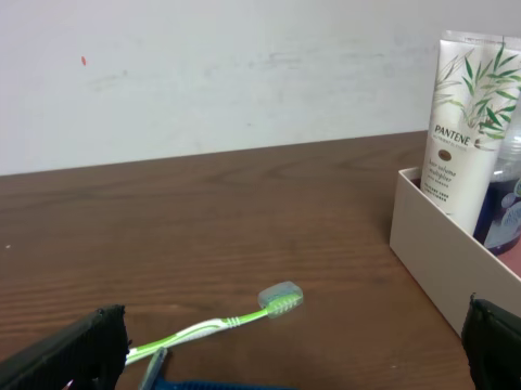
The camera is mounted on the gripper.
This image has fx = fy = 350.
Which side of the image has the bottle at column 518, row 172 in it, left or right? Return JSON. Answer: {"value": "right"}
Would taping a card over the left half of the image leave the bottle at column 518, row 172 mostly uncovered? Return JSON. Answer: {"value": "yes"}
